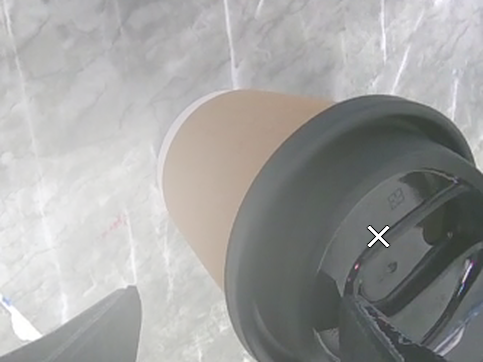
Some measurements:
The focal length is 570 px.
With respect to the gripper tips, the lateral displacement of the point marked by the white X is 37mm right.
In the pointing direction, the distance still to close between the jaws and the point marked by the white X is 14mm.
